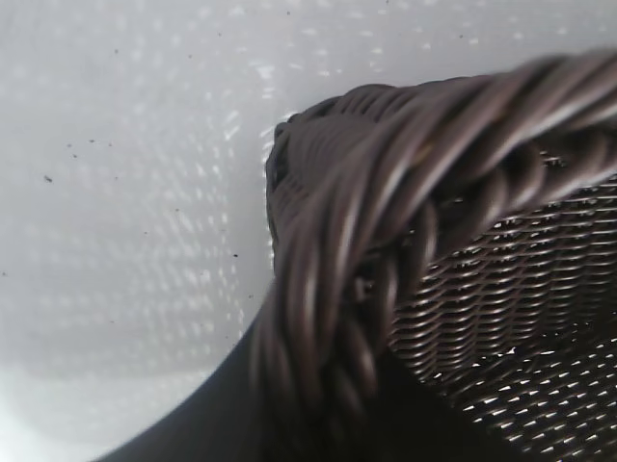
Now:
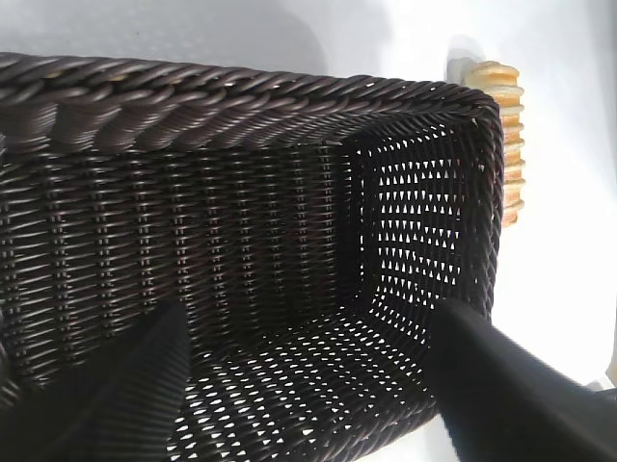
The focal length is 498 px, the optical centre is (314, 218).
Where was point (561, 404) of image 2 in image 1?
on the gripper
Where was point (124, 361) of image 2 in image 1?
on the gripper
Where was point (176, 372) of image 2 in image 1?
on the gripper
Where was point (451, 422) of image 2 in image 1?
on the gripper
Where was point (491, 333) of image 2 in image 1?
on the gripper
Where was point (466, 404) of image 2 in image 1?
on the gripper
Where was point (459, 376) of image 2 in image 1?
on the gripper
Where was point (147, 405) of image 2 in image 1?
on the gripper
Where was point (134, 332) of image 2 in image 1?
on the gripper
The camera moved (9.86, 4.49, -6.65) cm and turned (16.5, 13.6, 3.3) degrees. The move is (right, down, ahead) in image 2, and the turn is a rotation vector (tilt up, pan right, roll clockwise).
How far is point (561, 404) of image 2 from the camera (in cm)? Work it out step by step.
Same point in image 1: it moves with the camera, so can't triangulate
Depth by eye ≈ 7.7 cm
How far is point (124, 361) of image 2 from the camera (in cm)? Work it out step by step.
Same point in image 1: it moves with the camera, so can't triangulate
Depth by eye ≈ 8.6 cm
